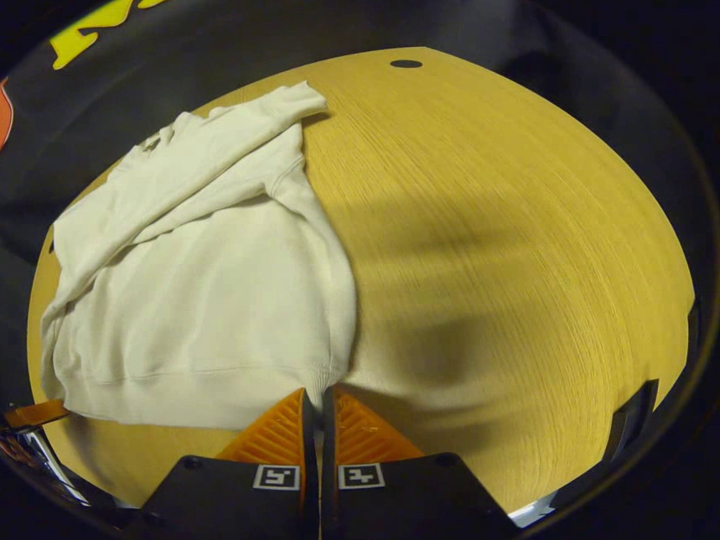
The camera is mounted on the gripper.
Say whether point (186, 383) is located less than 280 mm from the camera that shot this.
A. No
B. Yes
B
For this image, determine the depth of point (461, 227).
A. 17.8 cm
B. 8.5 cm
A
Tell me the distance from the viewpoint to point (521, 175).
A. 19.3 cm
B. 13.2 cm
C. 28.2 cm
A
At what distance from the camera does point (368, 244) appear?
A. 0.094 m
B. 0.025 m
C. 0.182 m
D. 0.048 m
C
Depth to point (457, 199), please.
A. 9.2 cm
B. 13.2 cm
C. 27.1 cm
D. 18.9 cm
D
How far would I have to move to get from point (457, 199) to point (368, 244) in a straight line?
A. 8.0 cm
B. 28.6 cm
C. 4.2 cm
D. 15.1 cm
A
